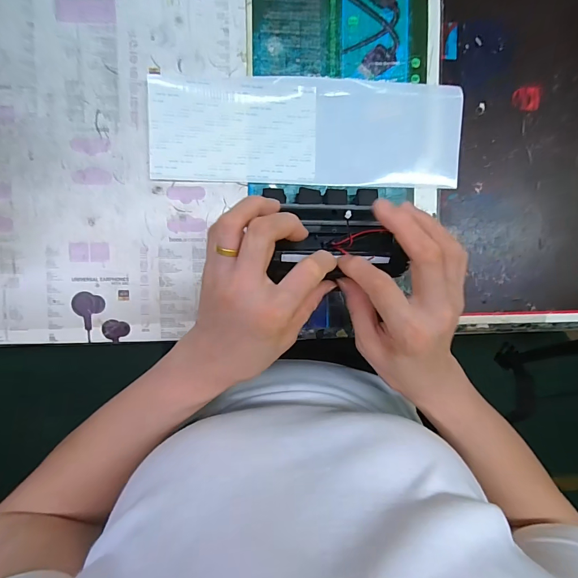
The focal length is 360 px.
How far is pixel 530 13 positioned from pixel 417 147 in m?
0.181

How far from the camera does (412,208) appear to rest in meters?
0.265

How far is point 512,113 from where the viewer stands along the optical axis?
0.370m

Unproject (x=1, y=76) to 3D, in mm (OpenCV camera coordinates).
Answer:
(-267, -198, 335)

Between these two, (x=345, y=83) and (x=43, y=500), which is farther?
(x=345, y=83)

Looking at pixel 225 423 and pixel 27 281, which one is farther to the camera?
pixel 27 281

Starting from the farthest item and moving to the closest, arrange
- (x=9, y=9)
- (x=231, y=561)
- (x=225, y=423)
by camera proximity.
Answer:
(x=9, y=9) → (x=225, y=423) → (x=231, y=561)

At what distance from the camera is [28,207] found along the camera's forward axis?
1.115ft

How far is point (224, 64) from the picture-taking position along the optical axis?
345 mm

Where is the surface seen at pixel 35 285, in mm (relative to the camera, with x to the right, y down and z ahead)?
(-239, -3, 340)

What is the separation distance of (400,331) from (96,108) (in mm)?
339

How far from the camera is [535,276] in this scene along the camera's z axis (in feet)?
1.219

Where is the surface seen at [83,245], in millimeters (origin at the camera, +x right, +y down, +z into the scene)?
(-196, -41, 343)

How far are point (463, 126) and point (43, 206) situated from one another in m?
0.417

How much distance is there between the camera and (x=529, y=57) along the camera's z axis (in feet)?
1.208

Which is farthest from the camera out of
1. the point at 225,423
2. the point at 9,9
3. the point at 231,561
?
the point at 9,9

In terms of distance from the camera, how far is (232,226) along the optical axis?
0.813 ft

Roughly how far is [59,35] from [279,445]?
41.2 centimetres

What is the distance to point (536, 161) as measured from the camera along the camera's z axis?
0.371m

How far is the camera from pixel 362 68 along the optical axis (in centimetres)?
35.5

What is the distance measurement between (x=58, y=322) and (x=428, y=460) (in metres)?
0.345

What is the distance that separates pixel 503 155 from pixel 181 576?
43.5 centimetres
